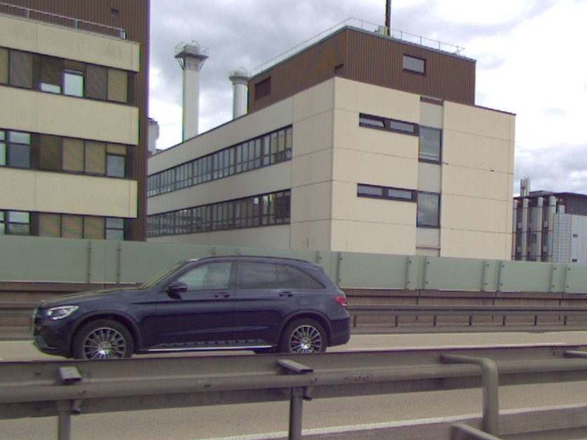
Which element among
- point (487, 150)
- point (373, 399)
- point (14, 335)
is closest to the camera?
point (373, 399)

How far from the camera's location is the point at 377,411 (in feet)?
20.6

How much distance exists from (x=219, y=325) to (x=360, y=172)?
32.7m

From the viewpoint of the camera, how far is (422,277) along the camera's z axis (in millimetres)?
21356

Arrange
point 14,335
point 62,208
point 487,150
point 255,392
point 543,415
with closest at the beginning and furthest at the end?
point 255,392, point 543,415, point 14,335, point 62,208, point 487,150

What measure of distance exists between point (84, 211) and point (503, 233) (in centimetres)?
2699

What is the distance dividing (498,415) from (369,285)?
5665 millimetres

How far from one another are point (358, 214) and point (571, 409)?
36.2 metres

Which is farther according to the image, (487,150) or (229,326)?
(487,150)

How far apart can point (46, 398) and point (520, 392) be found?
16.7ft

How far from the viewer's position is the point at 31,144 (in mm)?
42065

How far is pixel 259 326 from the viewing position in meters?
10.5

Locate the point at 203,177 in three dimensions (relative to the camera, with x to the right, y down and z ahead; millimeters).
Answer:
(-7243, -3307, 60635)

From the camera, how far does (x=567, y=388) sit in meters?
7.56

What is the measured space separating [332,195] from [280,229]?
22.0 ft

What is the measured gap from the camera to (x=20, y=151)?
44723 millimetres

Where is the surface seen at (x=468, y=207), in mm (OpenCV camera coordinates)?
(11896, -875, 45863)

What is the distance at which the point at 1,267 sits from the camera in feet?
56.2

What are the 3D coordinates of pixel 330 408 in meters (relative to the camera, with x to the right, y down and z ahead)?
(0.35, 1.70, 6.44)

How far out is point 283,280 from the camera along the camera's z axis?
11795mm

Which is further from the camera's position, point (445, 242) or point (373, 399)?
point (445, 242)

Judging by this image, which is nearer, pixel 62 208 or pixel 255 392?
pixel 255 392

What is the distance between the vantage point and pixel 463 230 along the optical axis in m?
45.6
